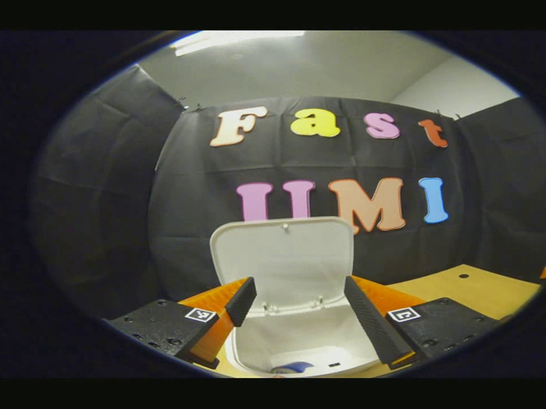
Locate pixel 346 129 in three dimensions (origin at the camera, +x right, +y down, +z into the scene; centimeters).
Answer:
(34.7, -43.0, 76.3)

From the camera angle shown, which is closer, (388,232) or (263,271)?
(263,271)

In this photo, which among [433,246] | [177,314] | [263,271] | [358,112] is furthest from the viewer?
[358,112]

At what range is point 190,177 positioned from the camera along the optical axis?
74.4 cm

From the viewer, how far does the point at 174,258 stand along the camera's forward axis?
0.681 metres

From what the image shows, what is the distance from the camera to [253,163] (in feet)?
2.457

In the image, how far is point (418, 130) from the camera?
2.041ft

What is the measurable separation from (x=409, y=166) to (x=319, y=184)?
48.2cm

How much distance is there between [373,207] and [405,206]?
0.178 metres

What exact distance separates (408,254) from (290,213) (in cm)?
60.3

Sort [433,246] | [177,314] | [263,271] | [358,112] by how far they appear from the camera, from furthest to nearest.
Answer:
[358,112] > [433,246] > [263,271] > [177,314]

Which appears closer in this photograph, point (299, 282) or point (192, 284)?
point (299, 282)

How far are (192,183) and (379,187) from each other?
82.6 cm

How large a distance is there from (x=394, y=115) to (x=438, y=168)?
40.7 cm

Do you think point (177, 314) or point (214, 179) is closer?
point (177, 314)

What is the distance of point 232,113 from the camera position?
833 mm

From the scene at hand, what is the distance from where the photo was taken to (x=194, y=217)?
0.713 meters

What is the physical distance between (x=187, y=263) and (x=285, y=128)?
2.708 feet

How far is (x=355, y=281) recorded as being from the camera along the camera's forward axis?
0.125 m

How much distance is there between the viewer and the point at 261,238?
0.221 meters

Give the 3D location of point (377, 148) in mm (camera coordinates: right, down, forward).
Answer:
(489, -313, 716)

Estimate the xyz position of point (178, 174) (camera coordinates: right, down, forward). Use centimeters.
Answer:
(-44.3, -15.7, 74.3)

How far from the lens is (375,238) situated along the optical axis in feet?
2.177
